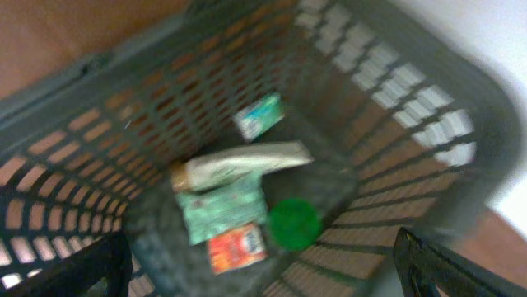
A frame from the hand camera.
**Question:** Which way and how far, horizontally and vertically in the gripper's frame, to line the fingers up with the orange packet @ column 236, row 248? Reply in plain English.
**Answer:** Aligning the claw with the orange packet @ column 236, row 248 in the tool frame takes 1.6 inches to the left and 9.1 inches down.

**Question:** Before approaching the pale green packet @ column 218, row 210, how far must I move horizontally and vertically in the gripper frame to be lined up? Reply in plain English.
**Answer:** Shift 2.7 inches to the left and 7.4 inches down.

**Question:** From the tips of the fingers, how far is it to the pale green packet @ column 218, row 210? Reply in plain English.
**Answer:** Something like 12.6 inches.

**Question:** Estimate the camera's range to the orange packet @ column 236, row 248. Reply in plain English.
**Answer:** About 15.4 inches.

